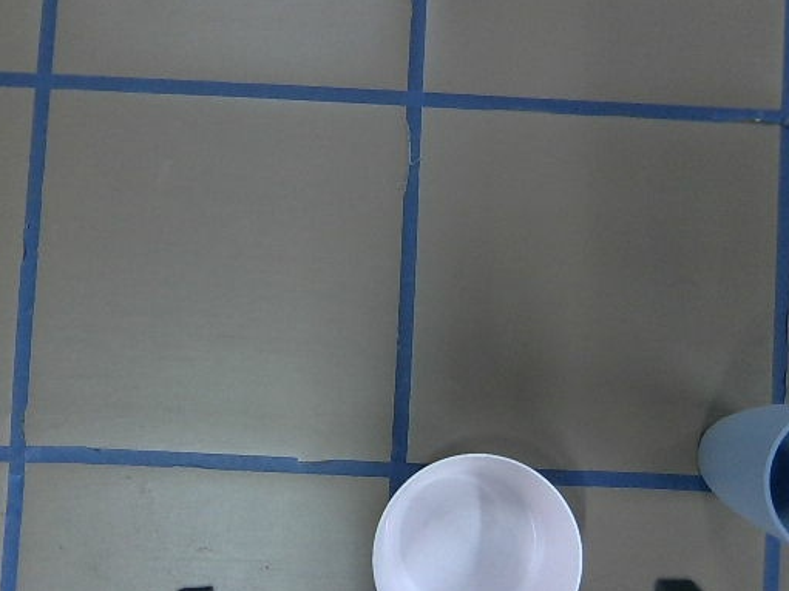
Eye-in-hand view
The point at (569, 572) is 42 mm above the work surface.
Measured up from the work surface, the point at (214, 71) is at 0 mm.
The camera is 453 mm above the work surface.
